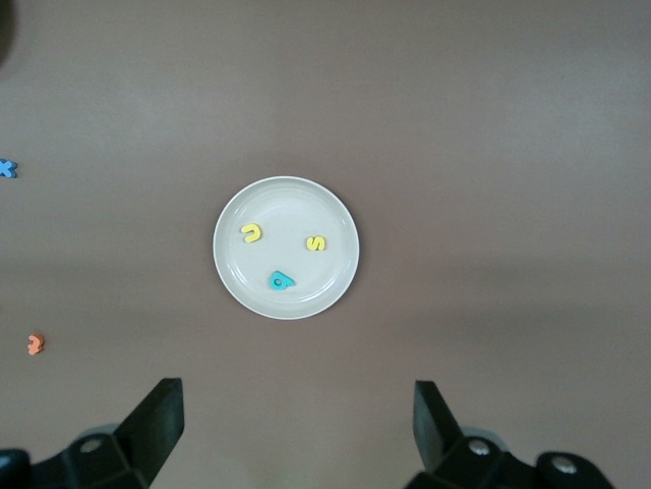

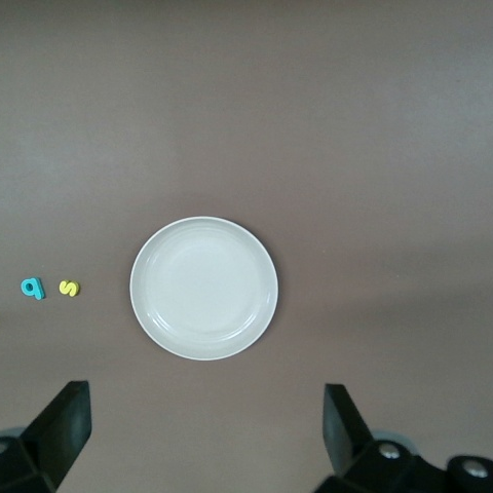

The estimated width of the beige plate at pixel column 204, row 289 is 20.0 centimetres.
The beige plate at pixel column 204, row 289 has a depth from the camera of 55.4 centimetres.
